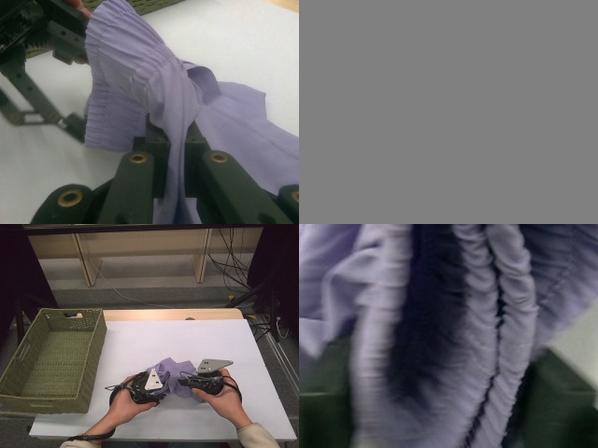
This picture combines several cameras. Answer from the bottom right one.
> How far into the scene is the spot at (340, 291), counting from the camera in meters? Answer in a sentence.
I'd say 0.11m.
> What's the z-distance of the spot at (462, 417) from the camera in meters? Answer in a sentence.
I'd estimate 0.09m.
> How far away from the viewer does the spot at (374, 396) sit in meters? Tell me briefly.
About 0.08m.
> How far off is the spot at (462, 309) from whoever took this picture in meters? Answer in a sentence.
It's roughly 0.08m from the lens.
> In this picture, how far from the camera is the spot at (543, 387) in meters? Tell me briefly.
Approximately 0.08m.
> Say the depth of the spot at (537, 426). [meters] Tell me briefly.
Around 0.08m.
